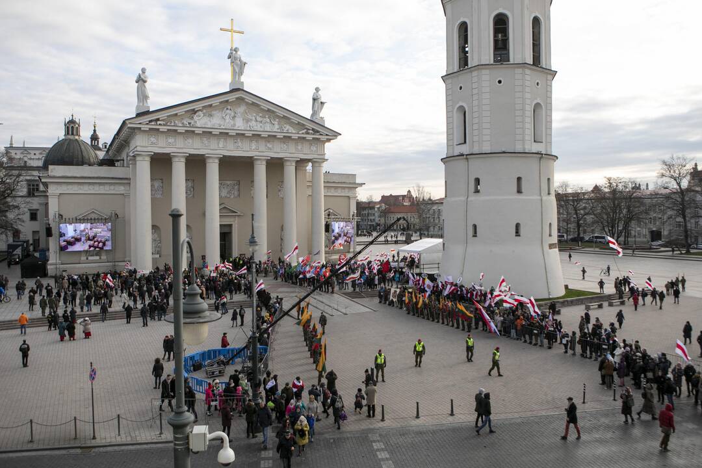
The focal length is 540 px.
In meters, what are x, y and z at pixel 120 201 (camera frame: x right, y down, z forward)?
(-19.86, -2.77, 46.22)

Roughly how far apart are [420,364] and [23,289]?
89.8ft

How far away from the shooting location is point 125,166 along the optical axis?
50375 mm

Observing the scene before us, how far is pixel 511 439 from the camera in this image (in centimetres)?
1405

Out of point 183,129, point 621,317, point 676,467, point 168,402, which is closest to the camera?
point 676,467

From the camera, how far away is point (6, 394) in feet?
56.2

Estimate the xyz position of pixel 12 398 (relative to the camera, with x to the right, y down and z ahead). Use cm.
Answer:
(-1061, 517, 1683)

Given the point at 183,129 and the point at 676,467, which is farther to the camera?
the point at 183,129

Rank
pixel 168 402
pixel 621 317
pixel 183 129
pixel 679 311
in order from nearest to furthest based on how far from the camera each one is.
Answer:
1. pixel 168 402
2. pixel 621 317
3. pixel 679 311
4. pixel 183 129

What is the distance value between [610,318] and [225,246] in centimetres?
3267

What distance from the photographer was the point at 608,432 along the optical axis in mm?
14461

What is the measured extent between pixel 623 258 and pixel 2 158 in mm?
70043

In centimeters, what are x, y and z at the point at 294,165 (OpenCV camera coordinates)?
(-493, -594, 4650)

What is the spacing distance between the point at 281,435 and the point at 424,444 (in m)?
3.82

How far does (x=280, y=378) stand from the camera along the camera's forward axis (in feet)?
61.7

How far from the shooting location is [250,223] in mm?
49281

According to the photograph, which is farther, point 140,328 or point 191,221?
point 191,221

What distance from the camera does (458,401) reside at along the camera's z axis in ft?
55.0

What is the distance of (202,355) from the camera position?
67.0ft

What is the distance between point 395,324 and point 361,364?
25.6ft

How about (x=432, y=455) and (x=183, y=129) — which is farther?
(x=183, y=129)

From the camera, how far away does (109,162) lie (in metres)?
54.7

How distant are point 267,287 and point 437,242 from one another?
1892 cm
